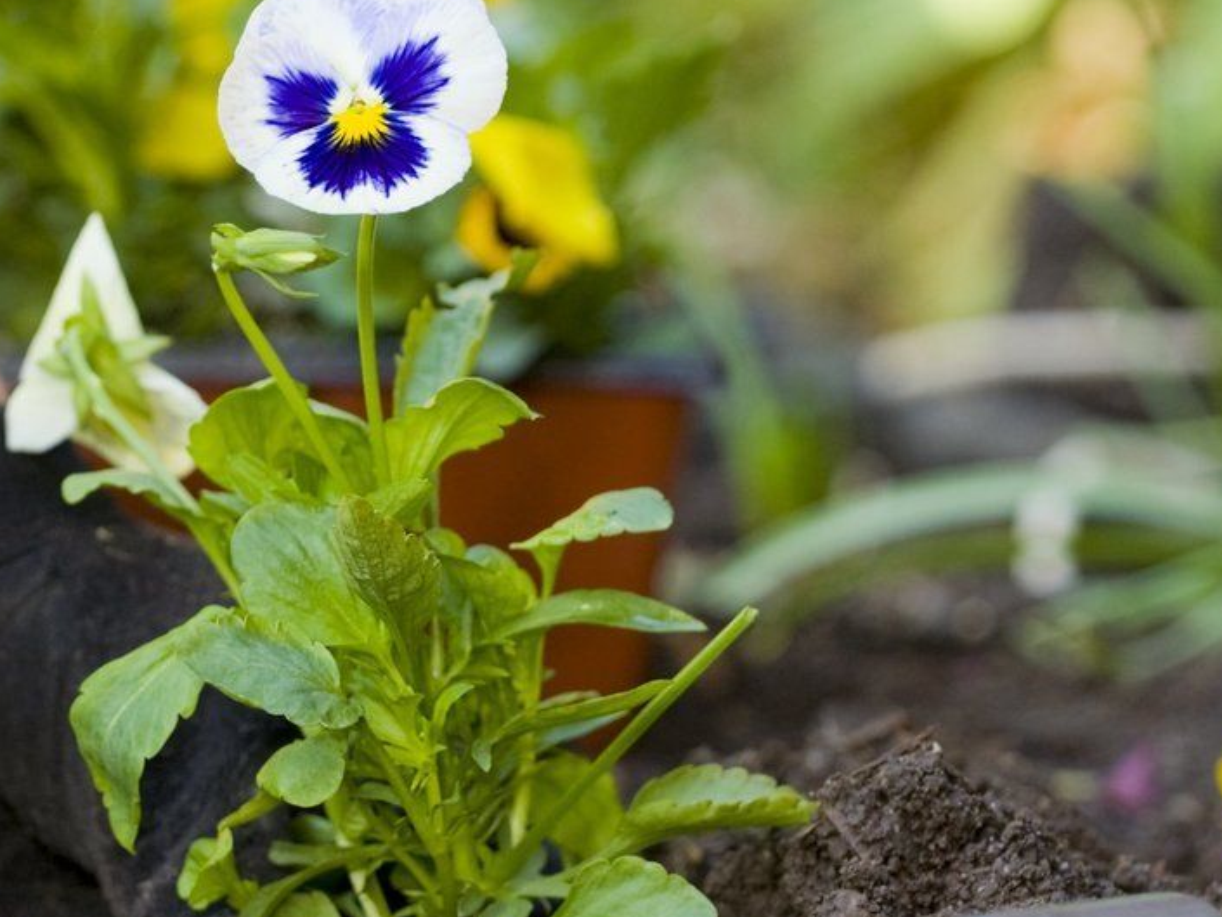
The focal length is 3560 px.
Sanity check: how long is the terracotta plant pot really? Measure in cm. 15.1 centimeters
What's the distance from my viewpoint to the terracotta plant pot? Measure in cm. 100.9 centimeters
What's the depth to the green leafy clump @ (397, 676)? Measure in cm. 75.8 centimeters
